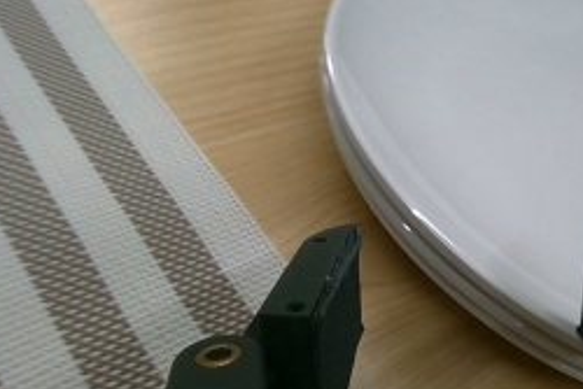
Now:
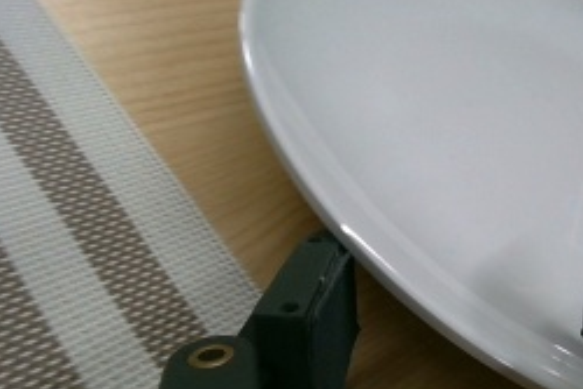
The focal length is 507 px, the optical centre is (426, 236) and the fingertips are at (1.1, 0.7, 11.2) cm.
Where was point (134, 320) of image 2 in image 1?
[191, 305]
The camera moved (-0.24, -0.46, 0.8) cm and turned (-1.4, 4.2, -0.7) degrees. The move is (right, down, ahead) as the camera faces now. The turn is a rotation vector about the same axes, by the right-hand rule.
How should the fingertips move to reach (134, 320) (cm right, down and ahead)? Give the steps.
In image 1: (191, 305)
Lens distortion: small
With the camera's turn undone = (191, 305) rotated by (1.4, -4.2, 0.7) degrees = (144, 292)
Shift in y = 292 - 320 = -28 px
Pixels from centre = 292 - 236 = 56 px
Depth = (focal length * move down - pixels from centre * move ahead) / shift = (507 * (-0.46) - 56 * 0.8) / (-28) = (-233.22 - 44.8) / (-28) = -278.02 / (-28) = 9.9 cm
Right of the camera = (x - centre x) * depth / focal length = (134 - 426) * 9.9 / 507 = -5.7 cm
Down from the camera = (y - centre y) * depth / focal length = (320 - 236) * 9.9 / 507 = 1.6 cm
From the fingertips = (right, down, depth) - fingertips = (-5.7, 1.6, 9.9) - (1.1, 0.7, 11.2) = (-6.8, 0.9, -1.3) cm
Is that point where the fingertips would close? no
